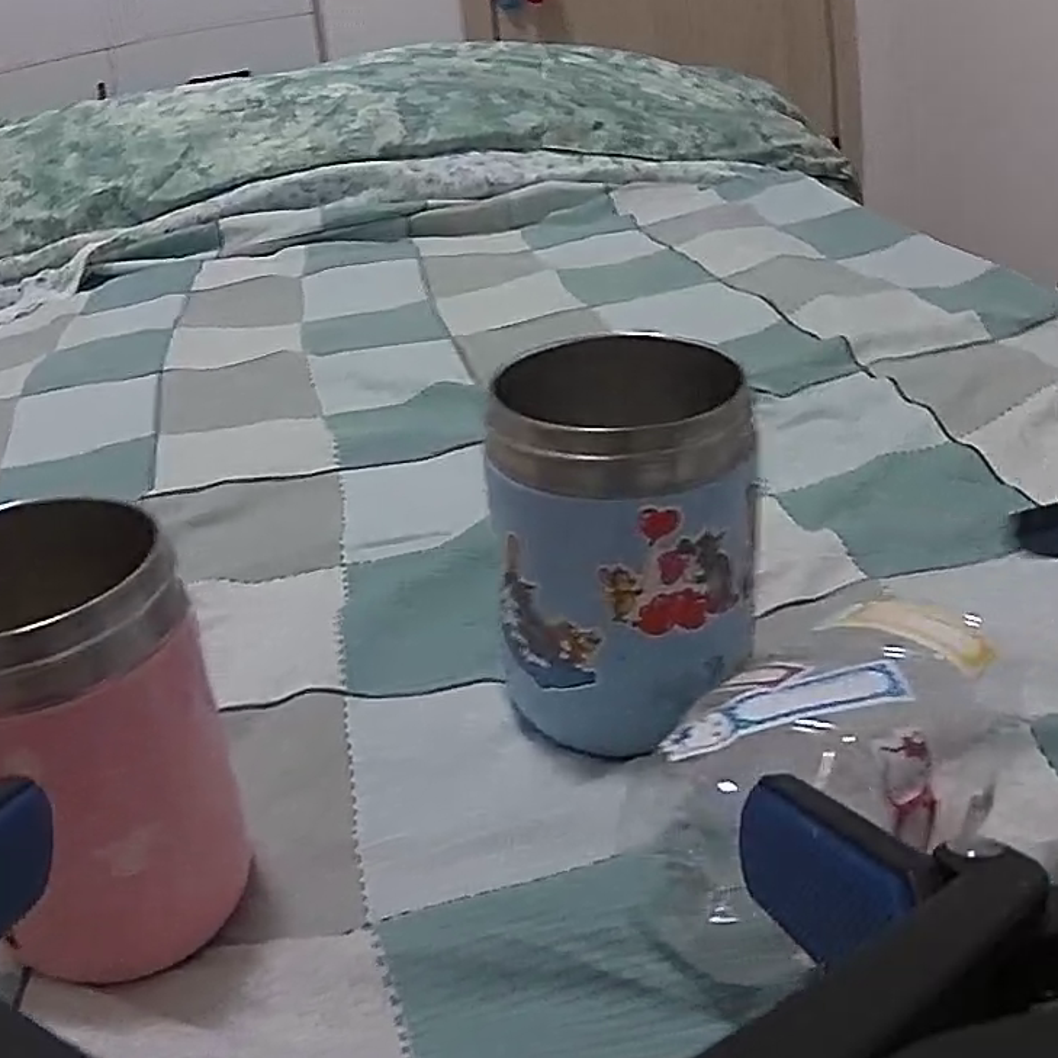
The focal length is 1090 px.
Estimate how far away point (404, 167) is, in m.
1.013
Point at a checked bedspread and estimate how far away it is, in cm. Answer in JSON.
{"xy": [261, 363], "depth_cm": 71.2}
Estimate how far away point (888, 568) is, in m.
0.376
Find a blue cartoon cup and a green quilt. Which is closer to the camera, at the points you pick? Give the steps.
Blue cartoon cup: at (620, 552), depth ~ 28.4 cm
Green quilt: at (145, 174), depth ~ 103.9 cm
Depths: 28.4 < 103.9
Closer: blue cartoon cup
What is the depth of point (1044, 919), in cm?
8.3
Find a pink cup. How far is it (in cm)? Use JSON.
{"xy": [73, 726], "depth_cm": 22.8}
